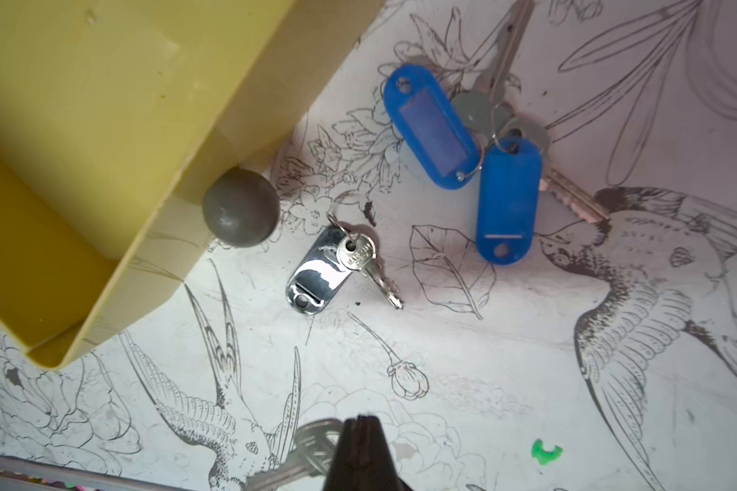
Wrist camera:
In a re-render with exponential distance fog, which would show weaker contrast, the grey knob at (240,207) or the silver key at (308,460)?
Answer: the silver key
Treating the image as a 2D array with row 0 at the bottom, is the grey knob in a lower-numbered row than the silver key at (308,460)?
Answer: no
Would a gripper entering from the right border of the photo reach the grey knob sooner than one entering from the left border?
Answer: no
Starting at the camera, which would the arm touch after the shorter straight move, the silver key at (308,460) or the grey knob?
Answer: the grey knob
